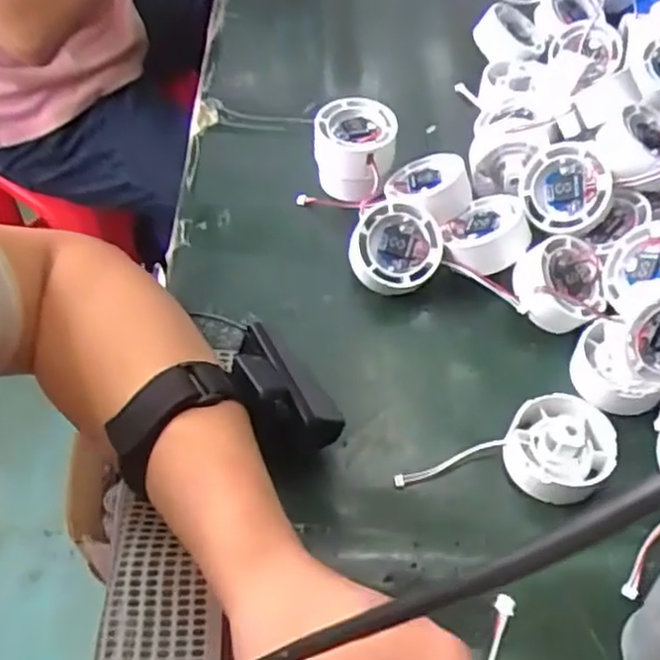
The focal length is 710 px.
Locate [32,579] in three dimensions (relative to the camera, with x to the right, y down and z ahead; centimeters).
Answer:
(-46.1, 38.7, 110.0)

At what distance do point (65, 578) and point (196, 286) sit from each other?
83.2 cm

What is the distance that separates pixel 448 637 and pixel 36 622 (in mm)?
1018

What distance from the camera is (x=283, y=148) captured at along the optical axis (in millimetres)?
533

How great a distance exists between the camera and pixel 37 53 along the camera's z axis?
69.7cm

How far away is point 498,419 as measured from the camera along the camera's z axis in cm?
38.4

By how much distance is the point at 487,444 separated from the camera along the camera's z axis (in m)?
0.379

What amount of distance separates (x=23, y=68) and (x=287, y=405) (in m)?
0.649

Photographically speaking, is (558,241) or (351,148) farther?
(351,148)

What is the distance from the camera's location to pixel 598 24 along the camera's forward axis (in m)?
0.551

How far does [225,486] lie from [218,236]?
0.762 feet

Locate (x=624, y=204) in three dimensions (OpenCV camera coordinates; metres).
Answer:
(0.184, -0.078, 0.444)

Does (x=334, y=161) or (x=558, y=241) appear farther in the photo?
(x=334, y=161)

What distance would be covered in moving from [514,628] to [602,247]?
0.236 meters

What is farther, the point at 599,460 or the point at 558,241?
the point at 558,241

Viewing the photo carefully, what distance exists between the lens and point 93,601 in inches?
43.15

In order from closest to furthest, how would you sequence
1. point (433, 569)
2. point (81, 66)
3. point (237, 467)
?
point (237, 467), point (433, 569), point (81, 66)

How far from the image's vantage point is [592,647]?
32.2 centimetres

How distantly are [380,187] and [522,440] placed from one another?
20.3cm

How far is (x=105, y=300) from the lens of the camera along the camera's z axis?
36.4 centimetres

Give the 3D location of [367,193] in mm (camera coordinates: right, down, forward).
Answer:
(26, -92, 490)

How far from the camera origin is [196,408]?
317mm

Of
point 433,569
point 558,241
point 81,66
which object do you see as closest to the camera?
point 433,569
